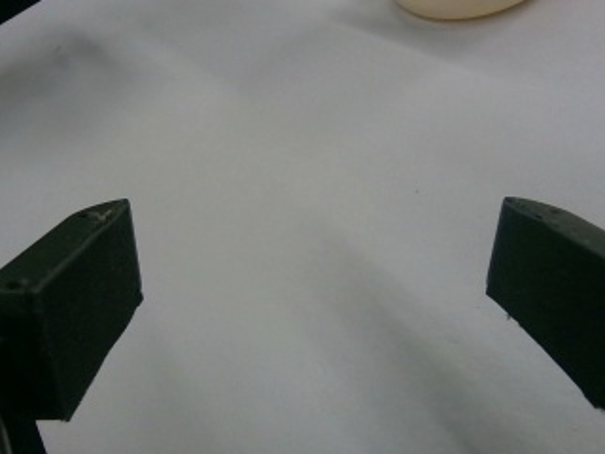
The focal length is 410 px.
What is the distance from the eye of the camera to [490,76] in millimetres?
217

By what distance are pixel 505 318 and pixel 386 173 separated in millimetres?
84

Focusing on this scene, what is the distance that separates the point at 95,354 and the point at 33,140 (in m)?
0.296

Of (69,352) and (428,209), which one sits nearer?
(69,352)

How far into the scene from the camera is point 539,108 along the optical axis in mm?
197

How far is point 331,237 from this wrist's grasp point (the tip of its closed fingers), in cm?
7.4

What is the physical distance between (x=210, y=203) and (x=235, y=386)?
0.323ft

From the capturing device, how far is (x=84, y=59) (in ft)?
1.175

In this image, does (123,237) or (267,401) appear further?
(267,401)

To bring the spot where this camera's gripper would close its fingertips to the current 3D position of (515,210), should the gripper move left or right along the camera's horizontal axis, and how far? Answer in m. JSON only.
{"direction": "right", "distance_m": 0.042}

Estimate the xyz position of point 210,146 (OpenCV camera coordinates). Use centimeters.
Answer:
(-5.5, -4.8, 24.4)

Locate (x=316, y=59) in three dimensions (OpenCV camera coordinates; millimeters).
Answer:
(9, -108, 266)

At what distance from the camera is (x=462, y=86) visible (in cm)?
21.9

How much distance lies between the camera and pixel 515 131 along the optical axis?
193 mm

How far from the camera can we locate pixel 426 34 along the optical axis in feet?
0.821

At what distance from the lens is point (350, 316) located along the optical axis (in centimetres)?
16.2

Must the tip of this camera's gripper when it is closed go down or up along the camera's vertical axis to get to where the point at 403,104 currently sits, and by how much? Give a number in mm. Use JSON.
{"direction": "up", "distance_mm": 72}

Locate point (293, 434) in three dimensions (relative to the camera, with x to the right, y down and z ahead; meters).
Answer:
(-0.003, 0.072, 0.143)

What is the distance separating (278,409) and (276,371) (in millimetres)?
14

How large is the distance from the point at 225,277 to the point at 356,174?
0.261ft

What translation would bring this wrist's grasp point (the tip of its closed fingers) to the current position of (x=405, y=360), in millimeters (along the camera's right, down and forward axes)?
(33, 41, 35)

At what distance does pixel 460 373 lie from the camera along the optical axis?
14.1 centimetres

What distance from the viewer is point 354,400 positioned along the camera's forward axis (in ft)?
0.474

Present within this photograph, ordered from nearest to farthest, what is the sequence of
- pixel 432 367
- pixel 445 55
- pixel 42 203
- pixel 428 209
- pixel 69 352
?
1. pixel 69 352
2. pixel 432 367
3. pixel 428 209
4. pixel 445 55
5. pixel 42 203

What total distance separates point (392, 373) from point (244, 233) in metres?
0.094

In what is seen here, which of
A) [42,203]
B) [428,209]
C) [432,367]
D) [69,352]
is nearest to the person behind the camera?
[69,352]

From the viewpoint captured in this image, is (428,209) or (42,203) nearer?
(428,209)
